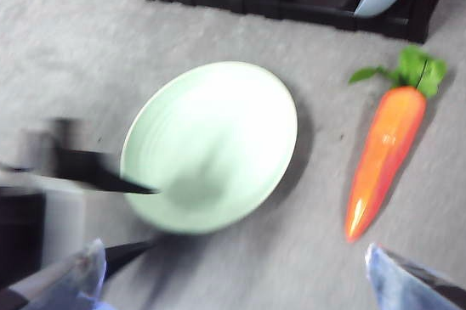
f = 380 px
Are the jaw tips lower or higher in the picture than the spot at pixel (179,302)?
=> Higher
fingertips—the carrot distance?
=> 0.295 m
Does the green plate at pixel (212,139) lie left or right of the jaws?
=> Left
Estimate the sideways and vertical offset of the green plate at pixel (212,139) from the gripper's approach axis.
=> Left: 0.029 m, down: 0.040 m
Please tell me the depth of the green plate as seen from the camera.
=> 0.429 m
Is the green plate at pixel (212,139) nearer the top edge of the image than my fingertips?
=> Yes
